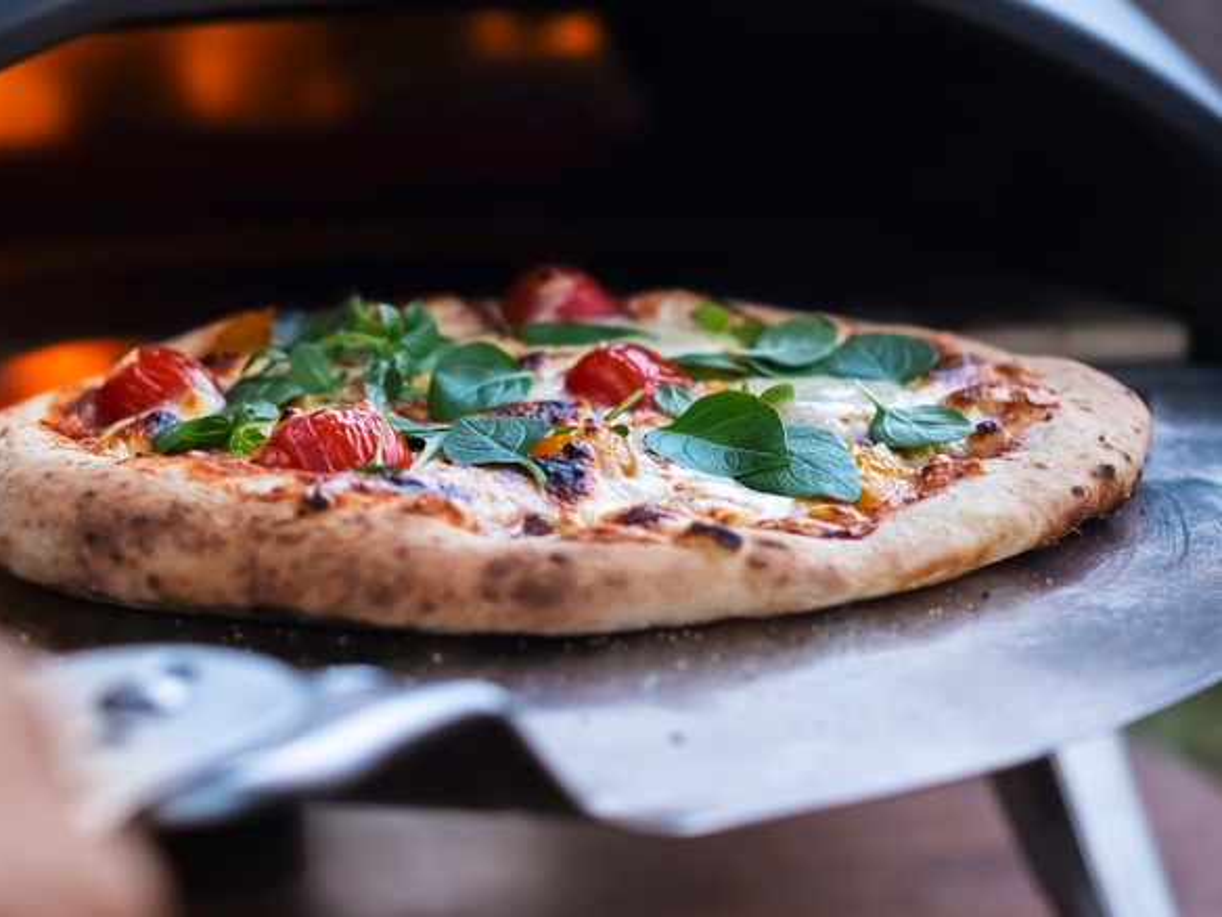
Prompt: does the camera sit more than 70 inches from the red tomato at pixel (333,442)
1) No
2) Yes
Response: 1) No

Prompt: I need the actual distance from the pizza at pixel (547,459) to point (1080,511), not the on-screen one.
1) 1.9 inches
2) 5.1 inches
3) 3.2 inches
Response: 2) 5.1 inches

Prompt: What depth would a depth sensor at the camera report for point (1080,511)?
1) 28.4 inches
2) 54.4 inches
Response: 1) 28.4 inches

